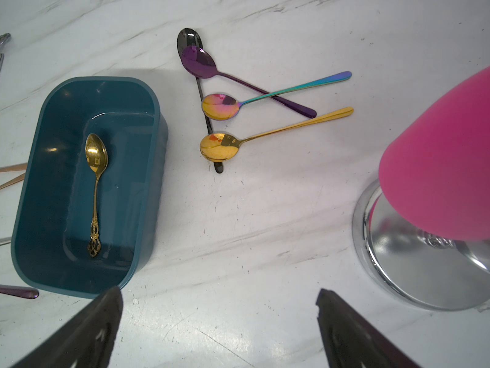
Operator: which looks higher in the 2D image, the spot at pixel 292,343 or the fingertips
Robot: the fingertips
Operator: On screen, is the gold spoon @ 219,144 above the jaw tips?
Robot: yes
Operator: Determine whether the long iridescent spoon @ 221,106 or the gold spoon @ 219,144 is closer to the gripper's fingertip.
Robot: gold spoon
